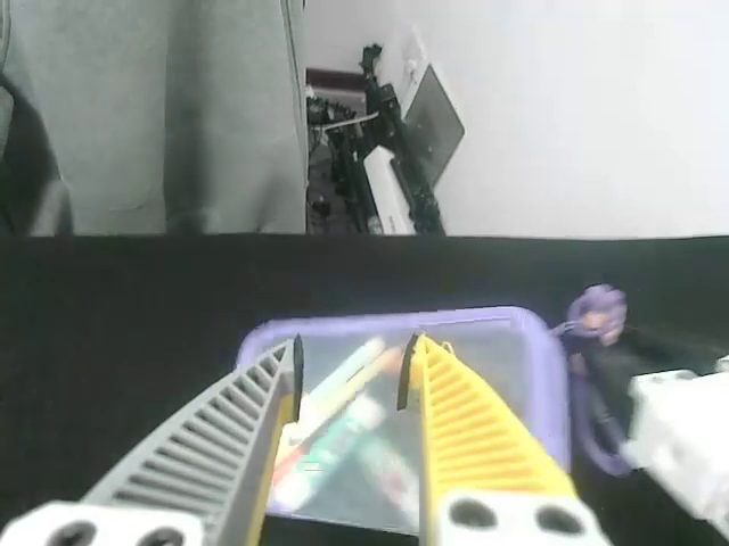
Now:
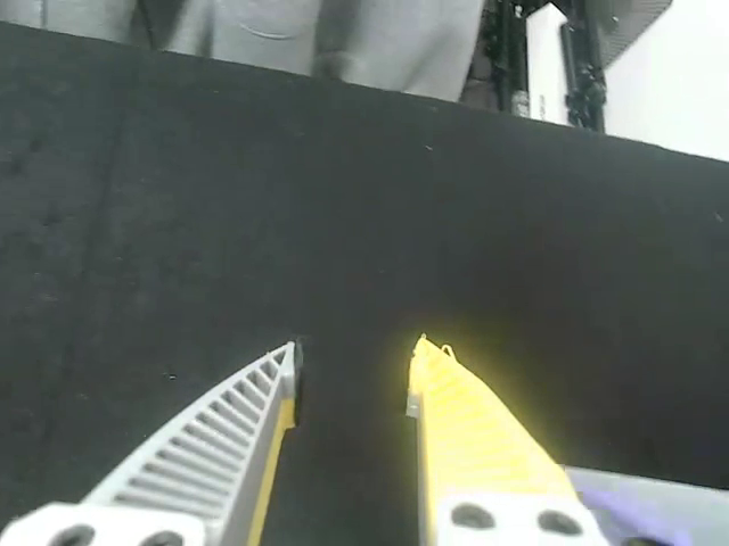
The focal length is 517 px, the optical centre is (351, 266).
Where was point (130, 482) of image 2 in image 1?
on the gripper
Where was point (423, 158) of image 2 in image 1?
[249, 274]
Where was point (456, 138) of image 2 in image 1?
[274, 254]
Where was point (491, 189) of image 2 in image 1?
[309, 286]
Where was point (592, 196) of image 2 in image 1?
[389, 277]
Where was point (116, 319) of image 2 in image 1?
out of view
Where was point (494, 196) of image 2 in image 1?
[312, 291]
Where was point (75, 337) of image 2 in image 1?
out of view
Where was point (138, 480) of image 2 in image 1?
on the gripper
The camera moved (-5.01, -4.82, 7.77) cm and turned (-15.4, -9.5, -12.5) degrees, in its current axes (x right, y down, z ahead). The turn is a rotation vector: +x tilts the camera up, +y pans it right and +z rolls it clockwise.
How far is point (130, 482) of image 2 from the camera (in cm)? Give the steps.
In image 1: it moves with the camera, so can't triangulate
Depth ≈ 8.3 cm
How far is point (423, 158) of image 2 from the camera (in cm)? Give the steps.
In image 1: (249, 274)
Lens distortion: small
Corrected for the turn = (249, 274) rotated by (15.4, 9.5, 12.5) degrees = (350, 121)
Shift in x = 350 − 423 = -73 px
Pixels from centre = 350 − 351 = -1 px
Depth = (focal length × move right − pixels from centre × move ahead) ÷ shift = (517 × (-5.01) − (-1) × 7.77) ÷ (-73) = (-2590.17 − (-7.77)) ÷ (-73) = -2582.4 ÷ (-73) = 35.4 cm
